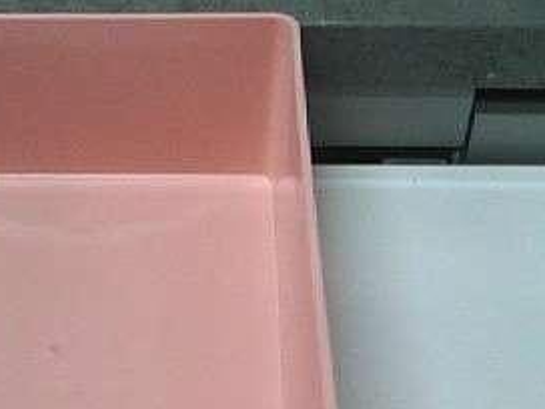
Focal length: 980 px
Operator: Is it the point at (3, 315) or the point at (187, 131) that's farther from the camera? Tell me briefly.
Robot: The point at (187, 131) is further away.
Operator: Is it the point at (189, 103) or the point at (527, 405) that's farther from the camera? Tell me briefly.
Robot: The point at (189, 103) is further away.
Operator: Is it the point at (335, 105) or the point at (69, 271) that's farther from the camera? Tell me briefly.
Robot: The point at (335, 105) is further away.
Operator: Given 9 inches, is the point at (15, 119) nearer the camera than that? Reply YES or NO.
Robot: NO
